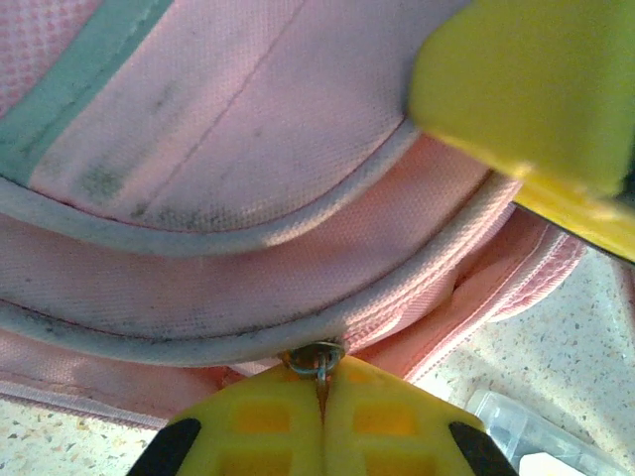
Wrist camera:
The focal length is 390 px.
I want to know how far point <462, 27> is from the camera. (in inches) 2.2 inches
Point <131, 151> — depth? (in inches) 2.9 inches
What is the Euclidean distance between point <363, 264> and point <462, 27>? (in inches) 1.8 inches
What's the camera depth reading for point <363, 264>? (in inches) 3.2 inches
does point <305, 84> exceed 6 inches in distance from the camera no
